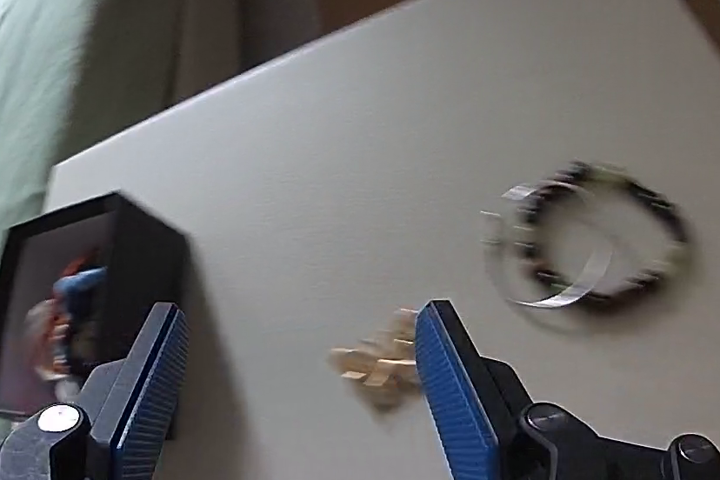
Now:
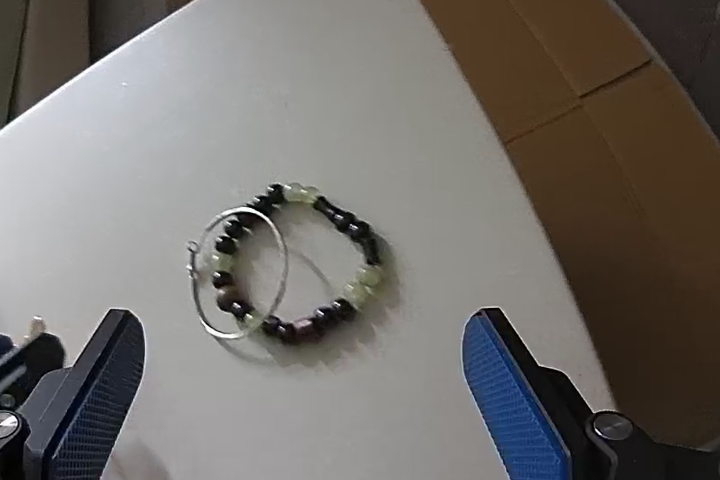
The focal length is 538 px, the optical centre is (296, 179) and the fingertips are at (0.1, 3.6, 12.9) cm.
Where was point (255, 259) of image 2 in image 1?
[560, 232]
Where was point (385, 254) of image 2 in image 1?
[690, 234]
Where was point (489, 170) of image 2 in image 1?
out of view
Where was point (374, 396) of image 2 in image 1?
[676, 364]
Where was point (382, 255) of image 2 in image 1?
[687, 234]
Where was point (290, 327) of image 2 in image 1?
[607, 298]
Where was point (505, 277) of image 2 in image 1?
out of view
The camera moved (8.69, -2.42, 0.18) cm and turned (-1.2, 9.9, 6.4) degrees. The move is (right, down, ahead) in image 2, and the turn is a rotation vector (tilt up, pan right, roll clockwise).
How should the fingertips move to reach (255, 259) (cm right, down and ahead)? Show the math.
Same point in image 1: (560, 232)
Lens distortion: too large to triangulate
Estimated depth ≈ 20.7 cm
Right of the camera = (x - centre x) * depth / focal length = (255 - 296) * 20.7 / 538 = -1.6 cm
Down from the camera = (y - centre y) * depth / focal length = (259 - 179) * 20.7 / 538 = 3.1 cm
From the fingertips = (right, down, depth) - fingertips = (-1.6, 3.1, 20.7) - (0.1, 3.6, 12.9) = (-1.7, -0.5, 7.8) cm
Between the fingers? no
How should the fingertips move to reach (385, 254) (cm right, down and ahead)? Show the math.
Same point in image 1: (690, 234)
Lens distortion: too large to triangulate
Estimated depth ≈ 18.5 cm
Right of the camera = (x - centre x) * depth / focal length = (385 - 296) * 18.5 / 538 = 3.1 cm
Down from the camera = (y - centre y) * depth / focal length = (254 - 179) * 18.5 / 538 = 2.6 cm
From the fingertips = (right, down, depth) - fingertips = (3.1, 2.6, 18.5) - (0.1, 3.6, 12.9) = (3.0, -1.0, 5.6) cm
Between the fingers? no
